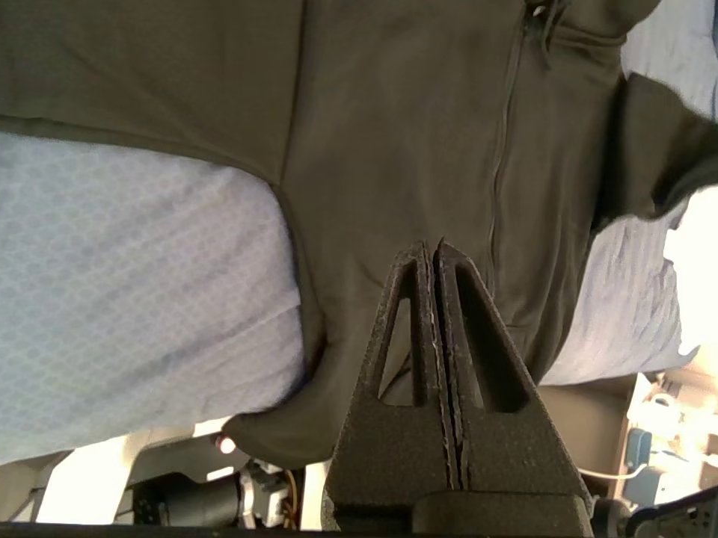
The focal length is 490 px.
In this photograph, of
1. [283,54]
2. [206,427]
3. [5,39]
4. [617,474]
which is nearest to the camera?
[5,39]

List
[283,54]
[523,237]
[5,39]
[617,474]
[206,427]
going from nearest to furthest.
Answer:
[5,39] < [283,54] < [523,237] < [206,427] < [617,474]

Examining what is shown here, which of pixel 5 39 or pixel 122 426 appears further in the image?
pixel 122 426

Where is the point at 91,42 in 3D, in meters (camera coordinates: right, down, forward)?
(-0.125, -0.106, 0.238)

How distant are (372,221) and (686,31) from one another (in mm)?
1064

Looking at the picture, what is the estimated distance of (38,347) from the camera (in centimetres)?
25.8

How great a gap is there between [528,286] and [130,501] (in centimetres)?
61.7

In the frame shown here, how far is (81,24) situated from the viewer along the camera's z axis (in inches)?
9.24

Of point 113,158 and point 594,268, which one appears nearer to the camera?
point 113,158

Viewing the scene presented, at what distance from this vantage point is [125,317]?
280 millimetres

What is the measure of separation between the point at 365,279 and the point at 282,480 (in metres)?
0.637

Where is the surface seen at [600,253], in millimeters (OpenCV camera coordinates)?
(406, -26, 802)

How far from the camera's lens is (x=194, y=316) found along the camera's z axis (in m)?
0.308

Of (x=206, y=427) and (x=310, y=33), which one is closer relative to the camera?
(x=310, y=33)

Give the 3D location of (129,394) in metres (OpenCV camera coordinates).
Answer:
(-0.138, 0.076, 0.304)

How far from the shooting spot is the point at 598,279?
81.1 centimetres

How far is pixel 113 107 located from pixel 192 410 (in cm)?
21.2

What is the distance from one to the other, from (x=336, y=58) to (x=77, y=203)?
0.601ft

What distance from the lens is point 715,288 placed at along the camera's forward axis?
1.240m

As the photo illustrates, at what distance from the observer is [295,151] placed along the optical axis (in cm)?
31.9

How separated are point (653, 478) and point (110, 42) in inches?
63.57

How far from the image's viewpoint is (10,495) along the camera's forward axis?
2.080 ft

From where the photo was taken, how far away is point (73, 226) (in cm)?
25.1
